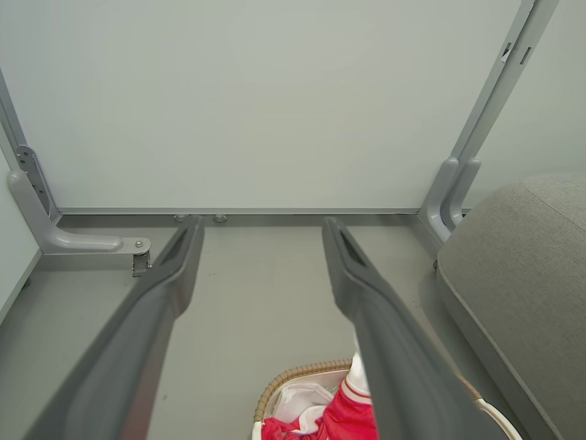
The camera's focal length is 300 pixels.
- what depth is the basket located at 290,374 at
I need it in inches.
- around 14.1 in
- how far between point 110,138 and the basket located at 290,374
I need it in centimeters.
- around 51.3 cm
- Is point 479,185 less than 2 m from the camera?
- yes
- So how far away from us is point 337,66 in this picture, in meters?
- around 0.553 m
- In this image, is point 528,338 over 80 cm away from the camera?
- no
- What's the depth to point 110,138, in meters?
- around 0.528 m
